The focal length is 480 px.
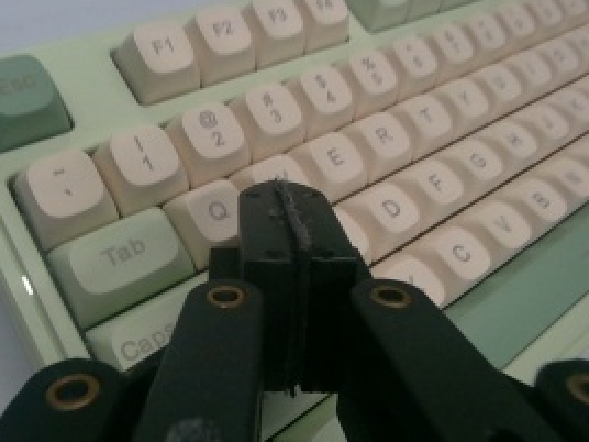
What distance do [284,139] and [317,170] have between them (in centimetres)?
1.2

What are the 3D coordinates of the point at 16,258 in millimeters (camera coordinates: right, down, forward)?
(-59, 8, 94)

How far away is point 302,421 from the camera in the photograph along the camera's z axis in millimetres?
91

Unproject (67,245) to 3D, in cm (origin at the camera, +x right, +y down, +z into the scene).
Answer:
(-4.7, 0.5, 9.3)

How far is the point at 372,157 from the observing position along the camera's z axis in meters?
0.135

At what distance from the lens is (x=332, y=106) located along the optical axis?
13.4 centimetres

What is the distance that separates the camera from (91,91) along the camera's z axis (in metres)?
0.116

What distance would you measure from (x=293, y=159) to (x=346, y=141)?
0.057 feet

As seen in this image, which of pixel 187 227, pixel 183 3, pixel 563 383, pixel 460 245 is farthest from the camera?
pixel 183 3

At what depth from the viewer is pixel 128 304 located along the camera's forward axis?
97 mm

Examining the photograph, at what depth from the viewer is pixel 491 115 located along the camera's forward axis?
164 millimetres

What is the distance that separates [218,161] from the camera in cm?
11.4

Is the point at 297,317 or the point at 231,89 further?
the point at 231,89

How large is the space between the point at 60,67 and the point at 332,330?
0.095 m

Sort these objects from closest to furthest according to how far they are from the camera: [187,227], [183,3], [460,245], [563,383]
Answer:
[563,383]
[187,227]
[460,245]
[183,3]

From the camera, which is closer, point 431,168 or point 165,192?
point 165,192

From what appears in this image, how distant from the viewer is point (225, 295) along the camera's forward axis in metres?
0.075

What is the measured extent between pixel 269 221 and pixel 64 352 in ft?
0.160

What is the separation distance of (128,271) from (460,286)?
80 millimetres

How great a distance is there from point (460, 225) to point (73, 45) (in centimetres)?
11.5

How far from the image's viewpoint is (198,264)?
105mm

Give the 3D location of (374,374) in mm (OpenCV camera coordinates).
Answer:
(11, 21, 67)
